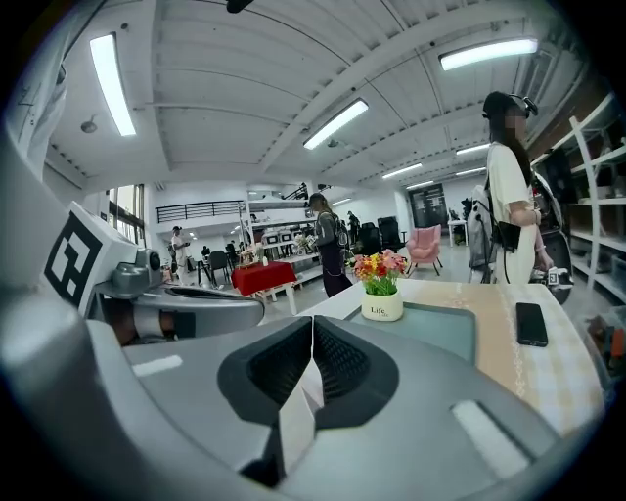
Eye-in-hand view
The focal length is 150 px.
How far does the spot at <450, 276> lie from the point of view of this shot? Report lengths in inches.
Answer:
Approx. 77.4 in.
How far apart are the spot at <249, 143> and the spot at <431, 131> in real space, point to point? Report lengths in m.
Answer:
Approx. 3.804 m.
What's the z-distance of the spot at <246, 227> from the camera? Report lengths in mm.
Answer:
Approx. 2604 mm.
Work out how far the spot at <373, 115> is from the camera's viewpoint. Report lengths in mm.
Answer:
Approx. 1960 mm.
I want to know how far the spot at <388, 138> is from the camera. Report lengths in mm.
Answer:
Approx. 2584 mm.
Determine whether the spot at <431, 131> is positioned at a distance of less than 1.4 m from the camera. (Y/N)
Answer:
N.
